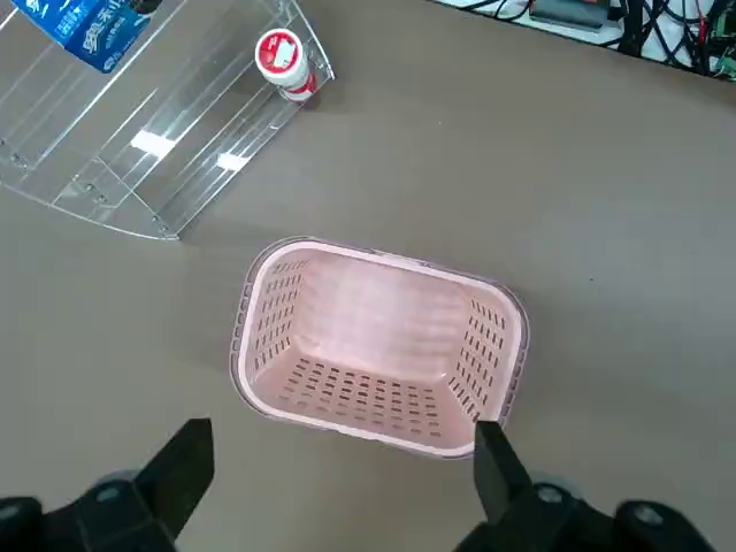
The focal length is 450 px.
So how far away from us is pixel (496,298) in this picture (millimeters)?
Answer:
466 mm
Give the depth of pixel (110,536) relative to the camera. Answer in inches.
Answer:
3.1 in
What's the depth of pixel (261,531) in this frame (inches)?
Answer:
26.8 in
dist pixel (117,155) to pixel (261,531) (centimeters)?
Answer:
59.4 cm
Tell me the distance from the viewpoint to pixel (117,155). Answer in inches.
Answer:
24.3 in
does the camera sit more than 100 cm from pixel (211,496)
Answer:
nope
